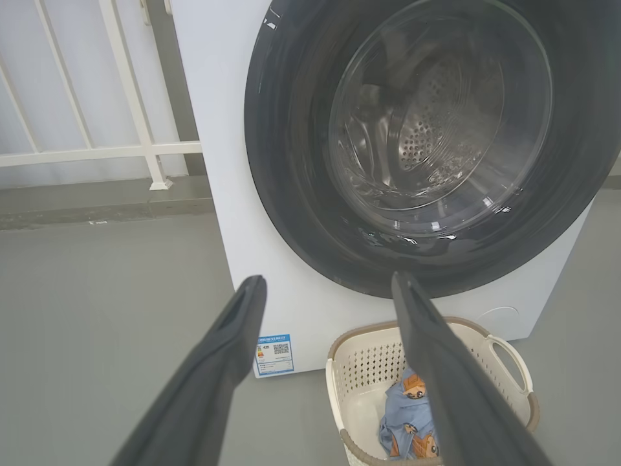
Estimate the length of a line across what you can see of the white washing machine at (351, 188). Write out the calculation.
Real span ≈ 50.7 cm
Edge pixels: (211, 188), (598, 188)
Span in the image = 598 - 211 = 387 px
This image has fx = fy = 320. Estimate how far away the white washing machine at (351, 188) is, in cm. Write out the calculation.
Distance = focal length · real span / span in the image = 320 · 50.7 / 387 = 41.9 cm
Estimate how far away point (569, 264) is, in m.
0.915
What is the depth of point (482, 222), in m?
0.471
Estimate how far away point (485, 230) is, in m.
0.467
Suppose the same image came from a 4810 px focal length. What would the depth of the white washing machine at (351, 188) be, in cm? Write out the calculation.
Distance = focal length · real span / span in the image = 4810 · 50.7 / 387 = 630.1 cm
